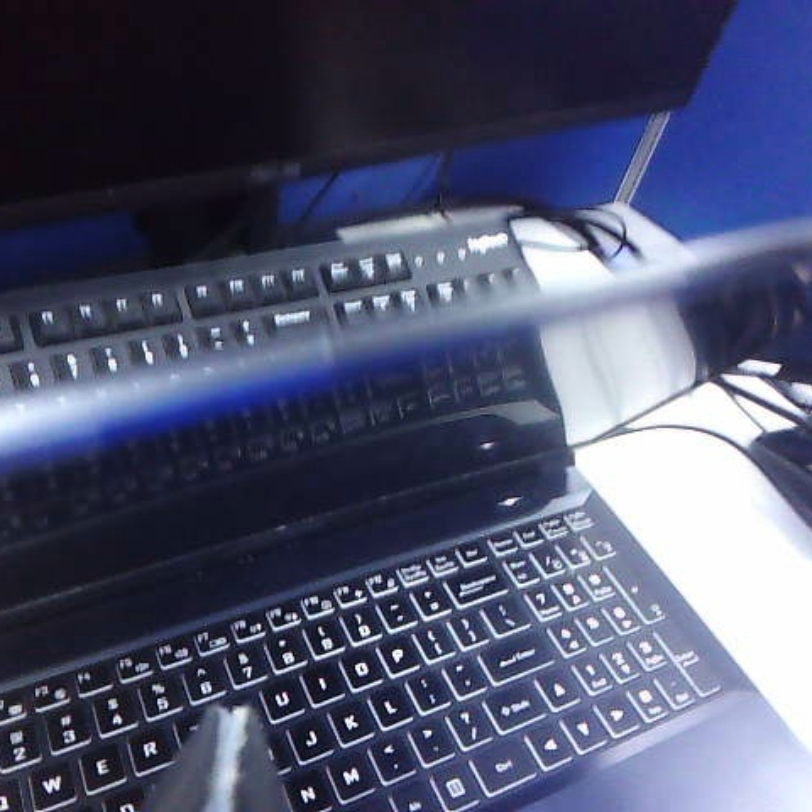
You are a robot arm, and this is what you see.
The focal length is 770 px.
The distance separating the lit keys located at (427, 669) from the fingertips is 26.1 cm.
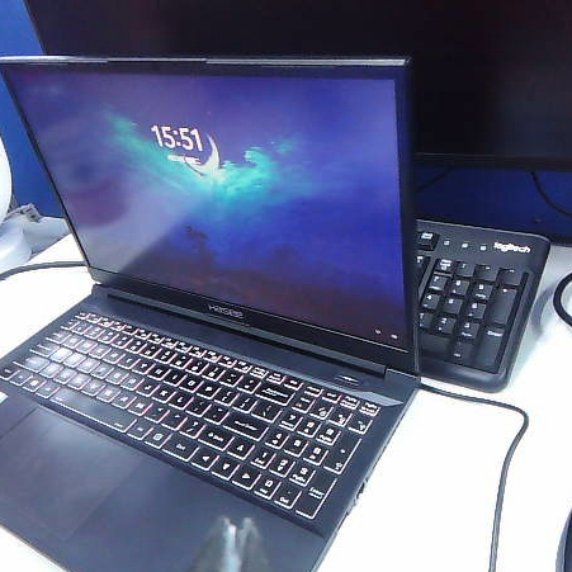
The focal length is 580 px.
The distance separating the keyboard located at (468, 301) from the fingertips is 42.4 cm.
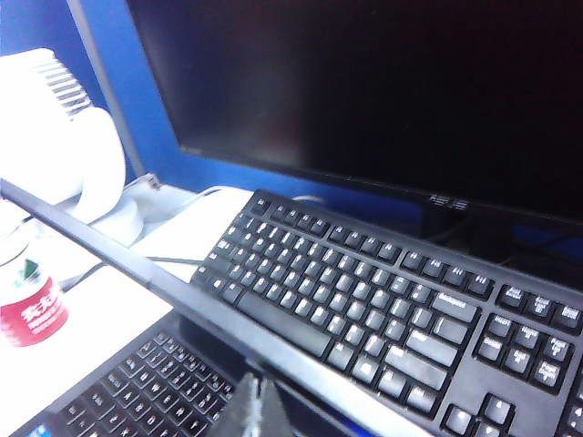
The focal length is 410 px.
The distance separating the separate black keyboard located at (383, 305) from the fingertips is 28.6 cm.
